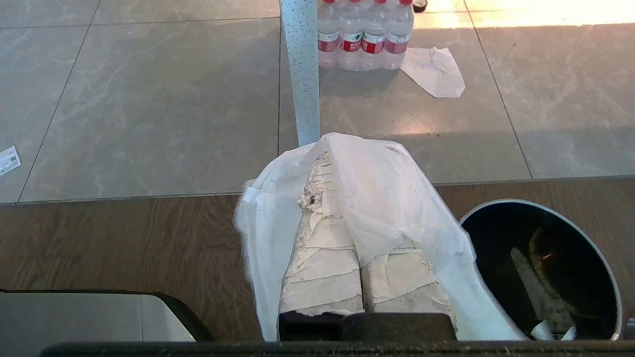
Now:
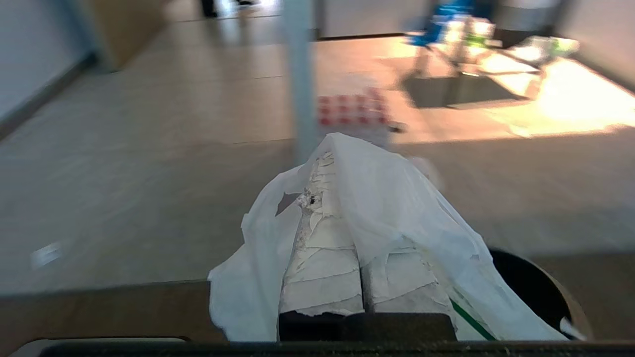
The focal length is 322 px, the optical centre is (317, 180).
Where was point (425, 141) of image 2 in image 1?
[453, 27]
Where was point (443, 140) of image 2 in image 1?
[476, 26]
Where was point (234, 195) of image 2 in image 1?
[218, 92]
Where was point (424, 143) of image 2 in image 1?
[452, 30]
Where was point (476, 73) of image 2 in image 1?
out of view
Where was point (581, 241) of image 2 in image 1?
[610, 164]
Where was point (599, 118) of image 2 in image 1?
out of view
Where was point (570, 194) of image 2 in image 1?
[613, 105]
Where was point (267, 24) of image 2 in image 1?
out of view
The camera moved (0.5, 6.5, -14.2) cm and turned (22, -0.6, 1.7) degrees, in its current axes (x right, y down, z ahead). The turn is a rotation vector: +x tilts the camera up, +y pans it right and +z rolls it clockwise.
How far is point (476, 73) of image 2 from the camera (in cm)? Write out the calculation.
Same point in image 1: out of view, so can't triangulate
Estimated depth: about 170.7 cm
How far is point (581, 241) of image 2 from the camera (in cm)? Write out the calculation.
Same point in image 1: (610, 164)
Lens distortion: small
Corrected for the turn = (610, 164) rotated by (-22, 0.6, -1.7) degrees = (633, 283)
Parallax in x = 633 - 581 = 52 px
Pixels from centre = 633 - 317 = 316 px
Depth = (focal length * move right - pixels from centre * move ahead) / parallax = (322 * 0.5 - 316 * (-14.2)) / 52 = (161 - (-4487.2)) / 52 = 4648.2 / 52 = 89.4 cm
